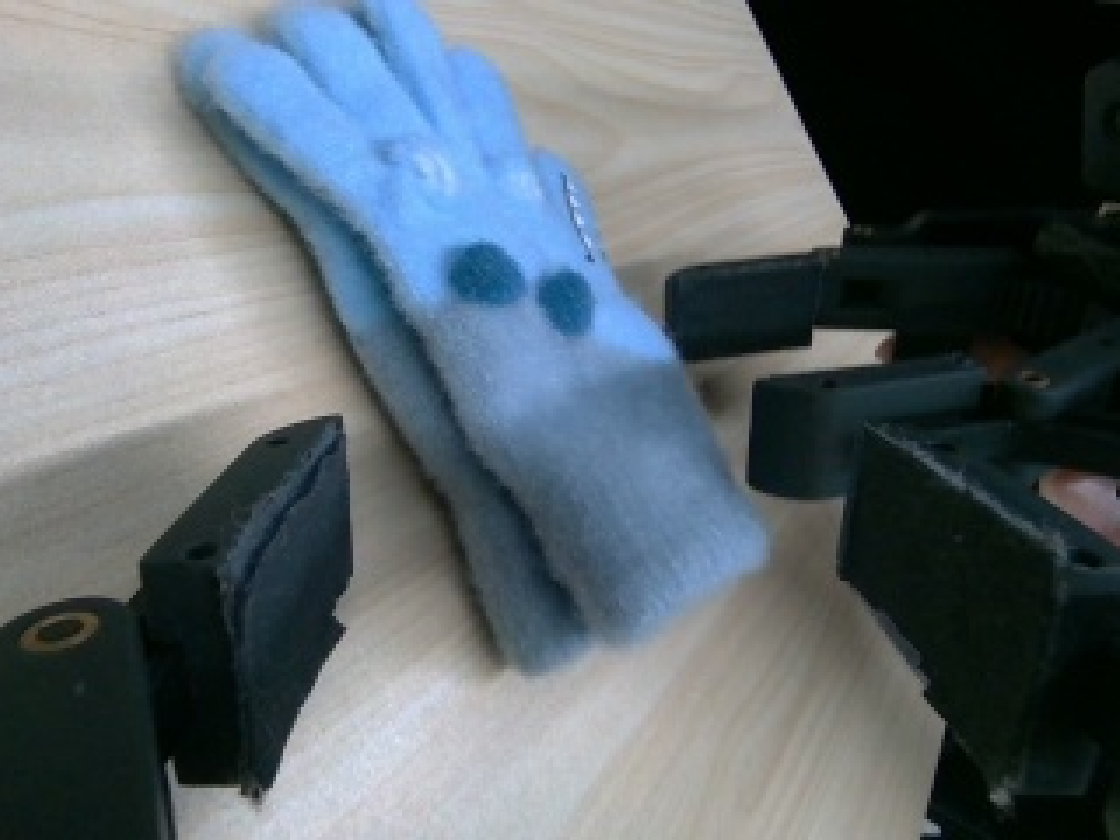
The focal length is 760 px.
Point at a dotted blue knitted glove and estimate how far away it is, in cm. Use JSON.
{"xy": [579, 418], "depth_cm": 12.9}
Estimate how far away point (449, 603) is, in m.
0.131
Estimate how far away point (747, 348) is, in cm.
19.2
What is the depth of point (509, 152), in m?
0.155
